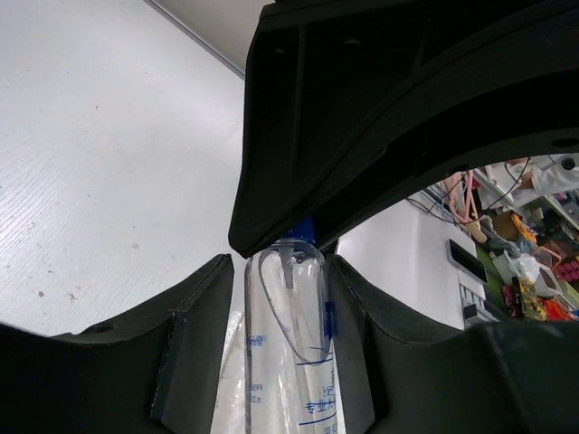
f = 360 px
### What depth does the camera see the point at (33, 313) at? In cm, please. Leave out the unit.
33.3

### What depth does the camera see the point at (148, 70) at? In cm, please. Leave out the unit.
59.0

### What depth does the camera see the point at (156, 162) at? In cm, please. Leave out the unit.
50.8

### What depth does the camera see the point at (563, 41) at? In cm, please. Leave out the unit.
7.5

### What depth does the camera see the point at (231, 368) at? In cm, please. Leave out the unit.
42.1

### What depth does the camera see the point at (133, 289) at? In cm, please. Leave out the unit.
40.0

